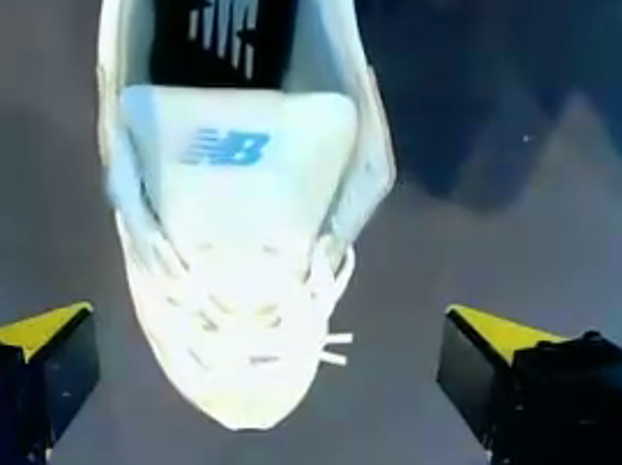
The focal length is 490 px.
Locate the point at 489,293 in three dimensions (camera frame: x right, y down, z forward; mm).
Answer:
(122, 45, 318)

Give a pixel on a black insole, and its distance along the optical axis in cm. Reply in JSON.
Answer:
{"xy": [226, 1], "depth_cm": 17.9}

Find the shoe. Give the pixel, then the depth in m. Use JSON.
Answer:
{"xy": [240, 159], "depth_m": 0.142}

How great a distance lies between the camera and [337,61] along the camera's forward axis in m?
0.152

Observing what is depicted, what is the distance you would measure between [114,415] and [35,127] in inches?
8.11

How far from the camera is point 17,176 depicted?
23.4cm

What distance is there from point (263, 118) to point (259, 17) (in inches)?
2.98

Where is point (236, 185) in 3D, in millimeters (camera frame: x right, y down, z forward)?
(-23, -14, 148)

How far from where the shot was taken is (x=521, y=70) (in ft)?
0.853

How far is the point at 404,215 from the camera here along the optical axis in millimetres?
282

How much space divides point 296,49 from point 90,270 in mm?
175

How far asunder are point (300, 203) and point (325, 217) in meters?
0.011

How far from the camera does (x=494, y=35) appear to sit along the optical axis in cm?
24.9

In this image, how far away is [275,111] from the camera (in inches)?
5.26

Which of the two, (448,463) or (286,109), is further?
(448,463)

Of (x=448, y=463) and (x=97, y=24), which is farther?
(x=448, y=463)

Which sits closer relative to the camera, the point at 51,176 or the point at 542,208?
the point at 51,176

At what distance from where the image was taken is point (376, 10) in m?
0.232

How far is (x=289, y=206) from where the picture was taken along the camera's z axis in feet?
0.515
